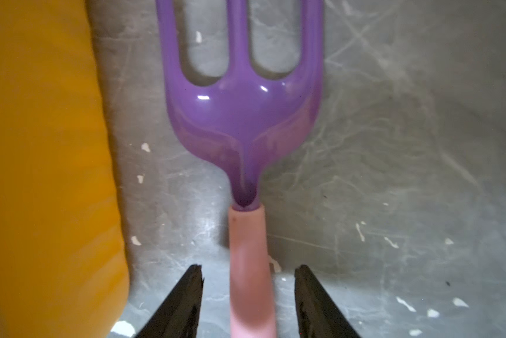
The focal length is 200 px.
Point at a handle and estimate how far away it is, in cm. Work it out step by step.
Location: (251, 293)
Edge pixels: (230, 273), (270, 271)
Span in pixels = √((270 − 230)² + (273 − 271)²) = 40 px
Actual span ≈ 1.9 cm
Distance = focal length × actual span / span in pixels = 200 × 1.9 / 40 = 9.5 cm
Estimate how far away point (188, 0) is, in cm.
9.2
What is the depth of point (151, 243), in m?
0.121
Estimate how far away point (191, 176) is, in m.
0.108
